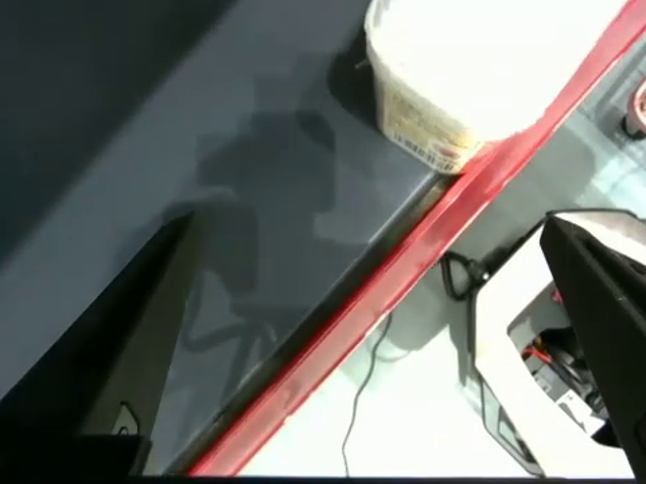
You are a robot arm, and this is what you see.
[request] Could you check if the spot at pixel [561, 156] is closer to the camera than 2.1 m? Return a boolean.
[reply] True
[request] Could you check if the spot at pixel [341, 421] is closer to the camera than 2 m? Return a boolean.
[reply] True
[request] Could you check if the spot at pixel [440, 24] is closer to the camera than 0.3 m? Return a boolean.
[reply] True
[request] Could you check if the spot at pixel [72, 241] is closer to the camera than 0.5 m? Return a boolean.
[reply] True
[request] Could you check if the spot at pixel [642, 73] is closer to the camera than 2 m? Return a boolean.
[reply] True
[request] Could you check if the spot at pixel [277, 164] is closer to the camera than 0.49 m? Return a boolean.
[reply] True
